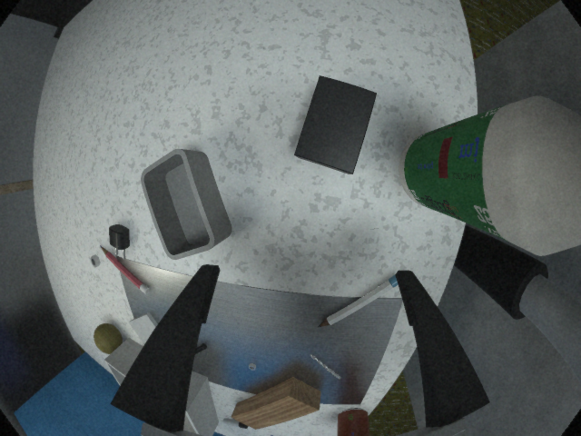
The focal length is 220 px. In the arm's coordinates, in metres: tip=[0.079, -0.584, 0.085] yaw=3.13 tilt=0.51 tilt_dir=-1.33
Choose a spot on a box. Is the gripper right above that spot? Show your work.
Box: pixel (336, 124)
Spot straight below the gripper: (318, 225)
Error right in the image: about 0.011 m
Error up in the image: about 0.086 m
Image right, in the arm's axes = (cos(yaw), sin(yaw)) = (cos(3.13), sin(3.13)) = (-1.000, 0.012)
Image up, in the arm's axes = (-sin(yaw), cos(yaw)) = (-0.012, -1.000)
Move = error right * image right + error up * image up = 0.011 * (-1.000, 0.012) + 0.086 * (-0.012, -1.000) = (-0.012, -0.086) m
Goal = tip + move = (0.079, -0.584) + (-0.012, -0.086) = (0.067, -0.670) m
Length of the move = sqrt((-0.012)^2 + (-0.086)^2) = 0.087 m
Lined up (within 0.02 m)? 0.087 >= 0.02, so no
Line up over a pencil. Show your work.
Pencil: pixel (360, 302)
Spot straight below the gripper: (318, 225)
Error right in the image: about 0.050 m
Error up in the image: about -0.072 m
Image right, in the arm's axes = (cos(yaw), sin(yaw)) = (cos(3.13), sin(3.13)) = (-1.000, 0.012)
Image up, in the arm's axes = (-sin(yaw), cos(yaw)) = (-0.012, -1.000)
Move = error right * image right + error up * image up = 0.050 * (-1.000, 0.012) + (-0.072) * (-0.012, -1.000) = (-0.049, 0.073) m
Goal = tip + move = (0.079, -0.584) + (-0.049, 0.073) = (0.030, -0.511) m
Length of the move = sqrt((-0.049)^2 + 0.073^2) = 0.088 m
Lined up before moving (within 0.02 m)? 0.088 >= 0.02, so no
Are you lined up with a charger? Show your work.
Charger: pixel (119, 238)
Spot straight below the gripper: (318, 225)
Error right in the image: about -0.251 m
Error up in the image: about -0.033 m
Image right, in the arm's axes = (cos(yaw), sin(yaw)) = (cos(3.13), sin(3.13)) = (-1.000, 0.012)
Image up, in the arm's axes = (-sin(yaw), cos(yaw)) = (-0.012, -1.000)
Move = error right * image right + error up * image up = -0.251 * (-1.000, 0.012) + (-0.033) * (-0.012, -1.000) = (0.251, 0.030) m
Goal = tip + move = (0.079, -0.584) + (0.251, 0.030) = (0.330, -0.554) m
Length of the move = sqrt(0.251^2 + 0.030^2) = 0.253 m
Lined up (within 0.02 m)? 0.253 >= 0.02, so no
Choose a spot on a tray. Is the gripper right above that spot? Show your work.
Tray: pixel (182, 204)
Spot straight below the gripper: (318, 225)
Error right in the image: about -0.146 m
Error up in the image: about 0.013 m
Image right, in the arm's axes = (cos(yaw), sin(yaw)) = (cos(3.13), sin(3.13)) = (-1.000, 0.012)
Image up, in the arm's axes = (-sin(yaw), cos(yaw)) = (-0.012, -1.000)
Move = error right * image right + error up * image up = -0.146 * (-1.000, 0.012) + 0.013 * (-0.012, -1.000) = (0.146, -0.015) m
Goal = tip + move = (0.079, -0.584) + (0.146, -0.015) = (0.225, -0.599) m
Length of the move = sqrt(0.146^2 + (-0.015)^2) = 0.147 m
Lined up (within 0.02 m)? 0.147 >= 0.02, so no
